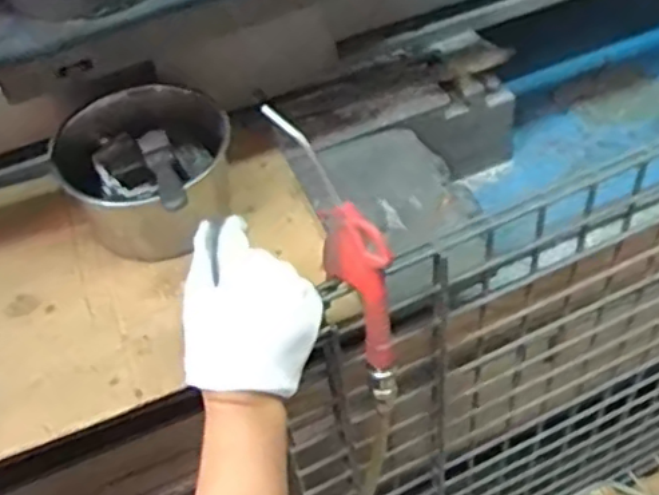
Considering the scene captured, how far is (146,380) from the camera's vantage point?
2.021 feet

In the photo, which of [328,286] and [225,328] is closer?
[225,328]

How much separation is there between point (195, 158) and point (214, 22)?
12.0 cm

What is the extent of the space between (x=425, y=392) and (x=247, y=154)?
0.972ft

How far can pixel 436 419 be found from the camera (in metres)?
0.785

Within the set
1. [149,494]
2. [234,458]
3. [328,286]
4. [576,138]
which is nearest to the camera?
[234,458]

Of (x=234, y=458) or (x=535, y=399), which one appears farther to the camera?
(x=535, y=399)

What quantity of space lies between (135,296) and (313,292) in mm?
199

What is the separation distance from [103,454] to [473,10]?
60.3 centimetres

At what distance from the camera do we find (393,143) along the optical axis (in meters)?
0.780

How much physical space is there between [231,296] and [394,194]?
0.285 metres

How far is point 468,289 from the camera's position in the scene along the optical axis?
2.294 feet

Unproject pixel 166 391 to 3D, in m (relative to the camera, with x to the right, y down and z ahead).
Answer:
(-0.128, 0.113, 0.606)

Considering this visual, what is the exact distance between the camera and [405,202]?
2.477 feet

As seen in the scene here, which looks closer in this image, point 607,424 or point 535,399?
point 535,399

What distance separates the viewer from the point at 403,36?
84.8 centimetres

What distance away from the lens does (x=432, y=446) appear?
32.73 inches

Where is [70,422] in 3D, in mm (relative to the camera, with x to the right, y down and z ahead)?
(-200, 135, 598)

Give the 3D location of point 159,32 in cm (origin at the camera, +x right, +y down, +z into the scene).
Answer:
(-14.1, -17.8, 64.3)

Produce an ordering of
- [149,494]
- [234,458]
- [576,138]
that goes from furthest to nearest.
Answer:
[576,138] > [149,494] > [234,458]

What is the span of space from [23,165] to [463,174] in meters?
0.473

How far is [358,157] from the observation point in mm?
774

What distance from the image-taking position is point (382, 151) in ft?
2.549
